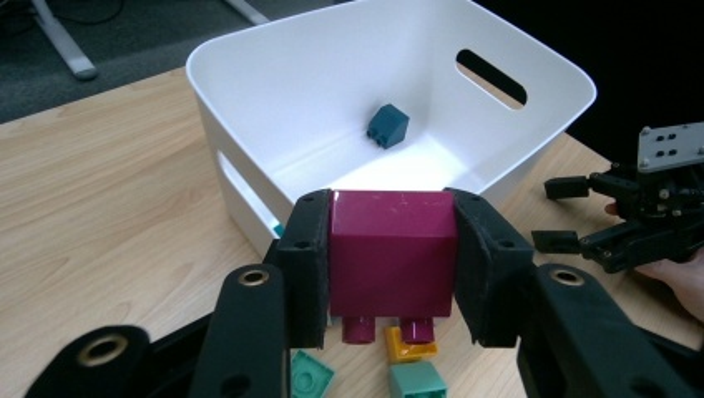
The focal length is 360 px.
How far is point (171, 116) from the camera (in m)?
0.382
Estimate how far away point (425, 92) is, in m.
0.394
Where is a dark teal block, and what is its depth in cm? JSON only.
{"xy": [386, 125], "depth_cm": 38.6}
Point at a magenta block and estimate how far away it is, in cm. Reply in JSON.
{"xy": [394, 252], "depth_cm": 9.0}
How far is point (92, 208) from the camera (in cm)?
30.7
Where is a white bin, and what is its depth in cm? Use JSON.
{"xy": [274, 100], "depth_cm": 29.7}
